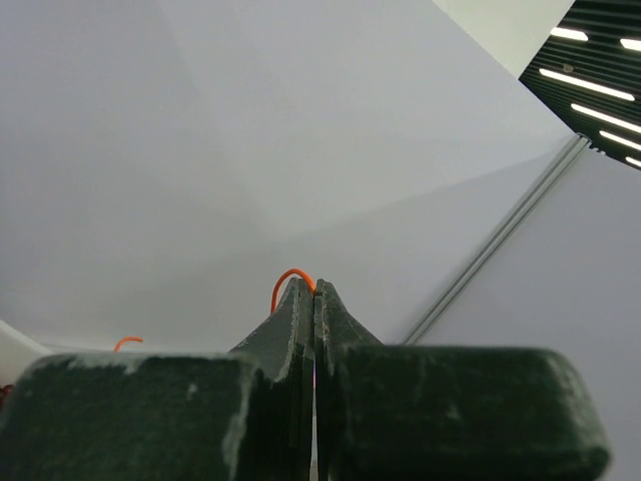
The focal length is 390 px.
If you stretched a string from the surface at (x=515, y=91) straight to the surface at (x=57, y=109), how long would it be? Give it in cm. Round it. About 84 centimeters, straight-line.
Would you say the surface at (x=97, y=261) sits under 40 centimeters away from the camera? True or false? false
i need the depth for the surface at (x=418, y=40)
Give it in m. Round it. About 0.69 meters.
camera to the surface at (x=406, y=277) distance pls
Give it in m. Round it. About 1.05 meters from the camera.
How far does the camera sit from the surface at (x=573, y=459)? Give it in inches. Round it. I'd say 1 inch.
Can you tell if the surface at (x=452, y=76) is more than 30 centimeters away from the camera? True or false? true
